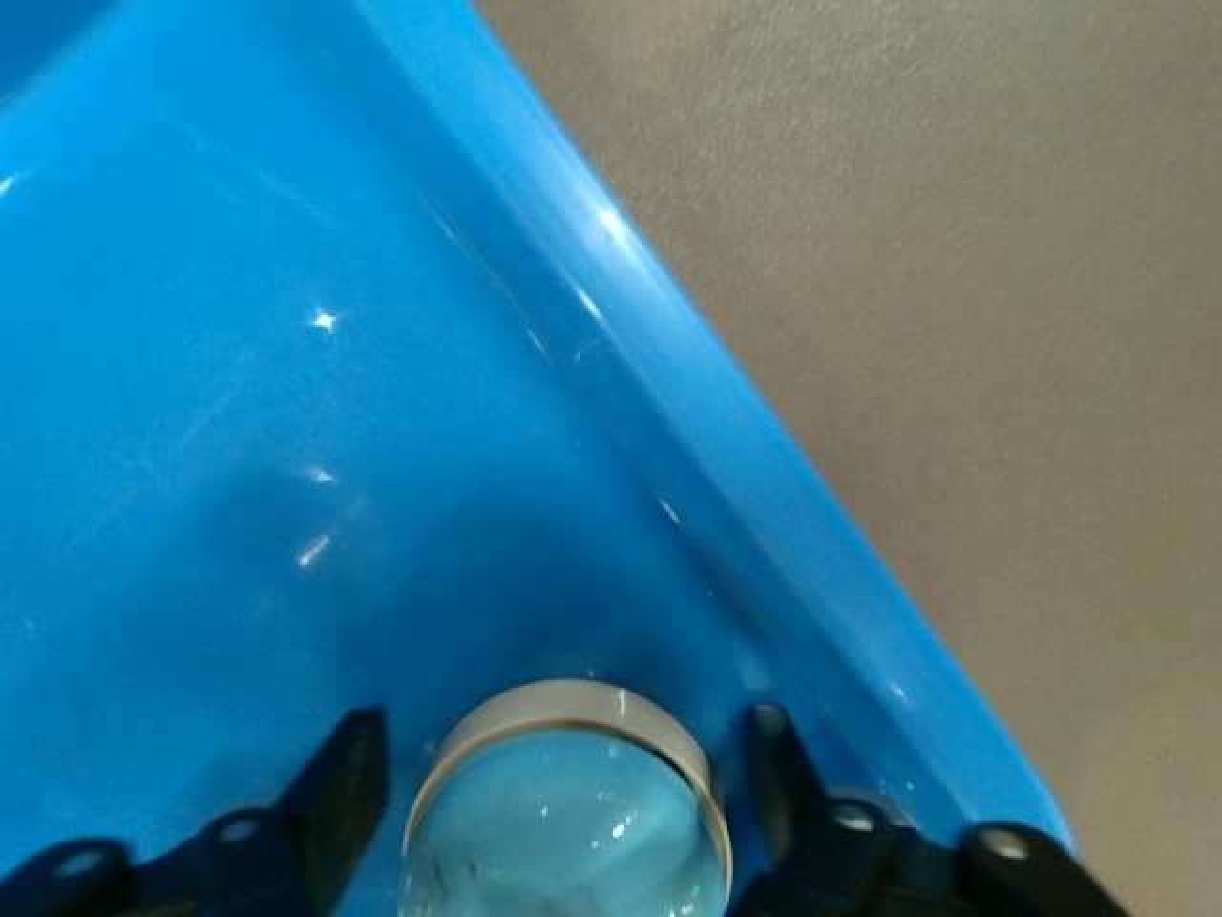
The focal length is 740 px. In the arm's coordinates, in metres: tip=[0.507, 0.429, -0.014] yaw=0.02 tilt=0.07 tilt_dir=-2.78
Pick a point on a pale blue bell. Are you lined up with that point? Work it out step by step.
Pale blue bell: at (569, 820)
Where the gripper would land: (566, 730)
Gap right in the image ≈ 0.005 m
Gap up in the image ≈ 0.008 m (measured parallel to the ground, though from here the point appears below the landing spot)
Image right, in the arm's axes = (cos(yaw), sin(yaw)) = (cos(0.02), sin(0.02)) = (1.000, 0.020)
Image up, in the arm's axes = (-sin(yaw), cos(yaw)) = (-0.020, 1.000)
Move = gap right × image right + gap up × image up = 0.005 × (1.000, 0.020) + 0.008 × (-0.020, 1.000) = (0.005, 0.008) m
Target = tip + move = (0.507, 0.429) + (0.005, 0.008) = (0.512, 0.437) m
Length of the move = √(0.005² + 0.008²) = 0.009 m
Lined up (within 0.02 m)? 0.009 < 0.02, so yes
